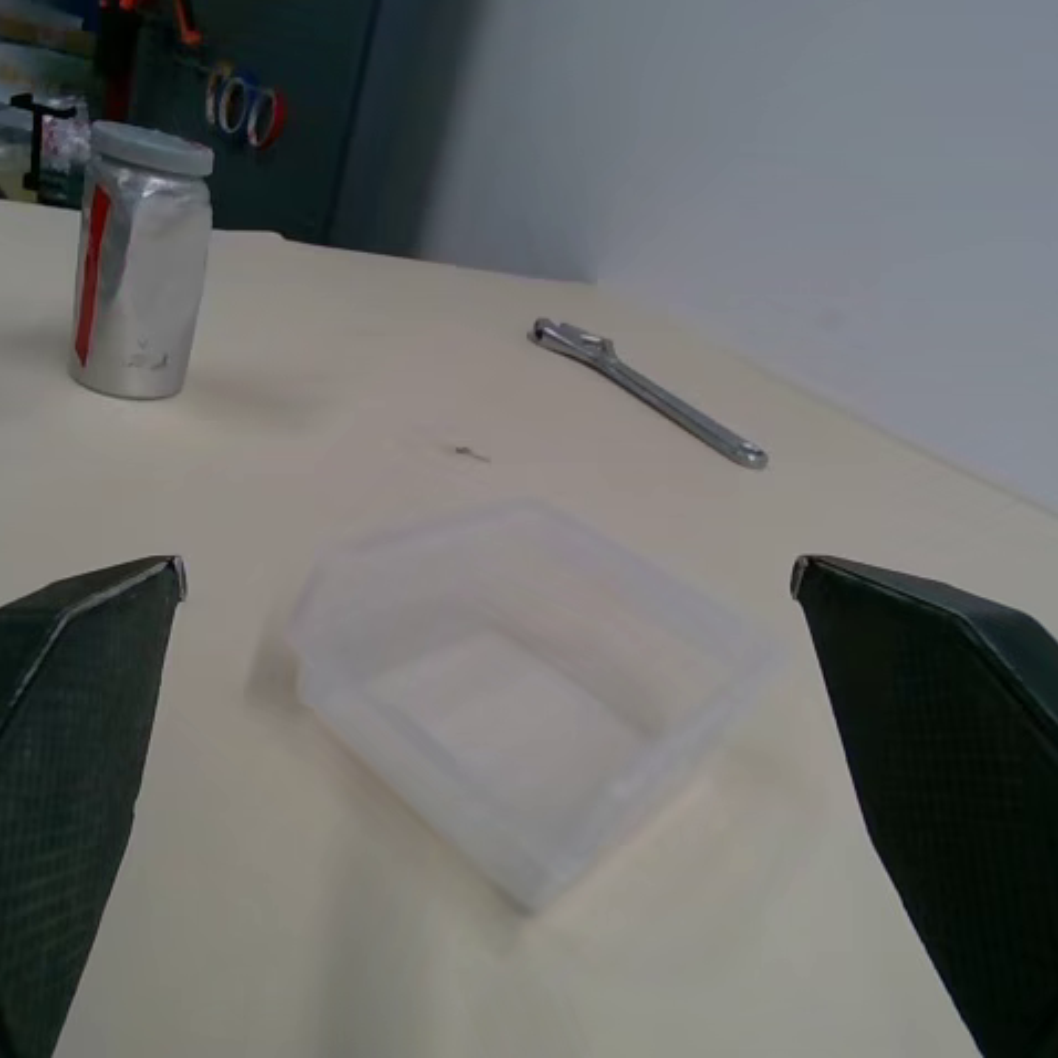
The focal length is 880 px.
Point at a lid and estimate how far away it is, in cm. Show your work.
Position in the image: (133, 144)
Opposite edges: (92, 134), (210, 163)
Size in the image = √((210 − 92)² + (163 − 134)²) = 122 px
True size ≈ 4.8 cm
Distance = focal length × true size ÷ size in the image = 880 × 4.8 ÷ 122 = 34.6 cm
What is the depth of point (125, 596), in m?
0.085
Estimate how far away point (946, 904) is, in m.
0.072
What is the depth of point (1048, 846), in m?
0.062
